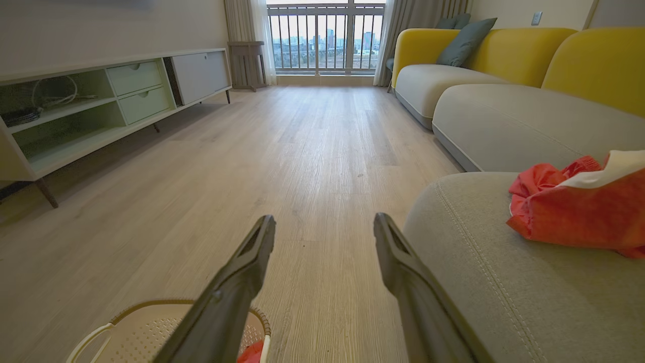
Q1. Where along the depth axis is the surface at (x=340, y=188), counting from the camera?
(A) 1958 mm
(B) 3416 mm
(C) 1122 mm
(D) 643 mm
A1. C

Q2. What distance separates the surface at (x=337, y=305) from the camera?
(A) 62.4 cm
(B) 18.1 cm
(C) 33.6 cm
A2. A

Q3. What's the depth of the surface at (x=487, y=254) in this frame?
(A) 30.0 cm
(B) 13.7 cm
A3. A

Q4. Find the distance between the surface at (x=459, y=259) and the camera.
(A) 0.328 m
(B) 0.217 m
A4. A

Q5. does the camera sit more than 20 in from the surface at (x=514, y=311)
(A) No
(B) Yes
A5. A

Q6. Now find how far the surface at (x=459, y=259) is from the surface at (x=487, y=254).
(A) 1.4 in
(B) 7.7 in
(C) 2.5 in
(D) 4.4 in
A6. A

